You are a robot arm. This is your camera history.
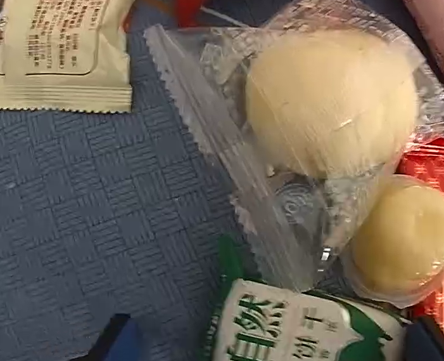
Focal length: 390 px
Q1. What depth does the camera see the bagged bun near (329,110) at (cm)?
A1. 10.3 cm

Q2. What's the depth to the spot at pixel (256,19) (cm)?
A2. 15.0 cm

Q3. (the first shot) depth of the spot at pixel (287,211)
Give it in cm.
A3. 10.6 cm

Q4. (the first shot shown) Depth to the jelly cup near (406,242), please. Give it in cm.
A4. 9.9 cm

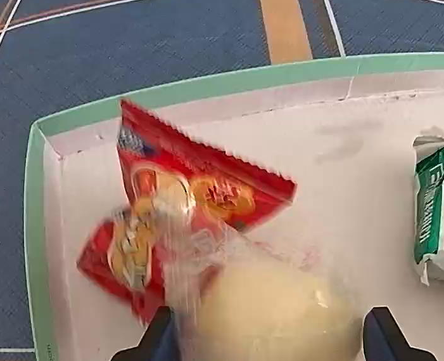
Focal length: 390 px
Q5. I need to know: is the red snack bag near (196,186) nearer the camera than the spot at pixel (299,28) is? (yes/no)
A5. yes

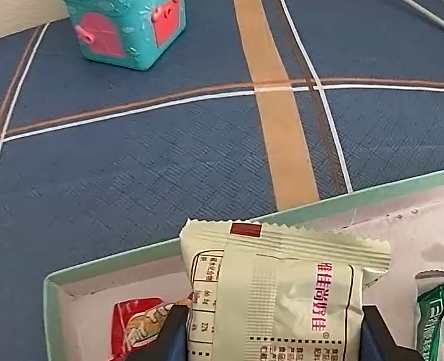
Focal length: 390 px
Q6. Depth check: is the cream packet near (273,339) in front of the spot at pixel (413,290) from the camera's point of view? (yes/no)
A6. yes

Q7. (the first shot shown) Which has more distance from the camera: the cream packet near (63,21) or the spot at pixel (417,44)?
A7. the spot at pixel (417,44)

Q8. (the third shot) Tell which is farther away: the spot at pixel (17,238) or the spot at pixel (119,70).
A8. the spot at pixel (119,70)

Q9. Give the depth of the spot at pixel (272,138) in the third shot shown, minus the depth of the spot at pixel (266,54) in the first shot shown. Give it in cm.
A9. 14.2 cm

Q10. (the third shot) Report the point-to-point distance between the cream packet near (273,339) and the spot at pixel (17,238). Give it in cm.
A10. 18.8 cm

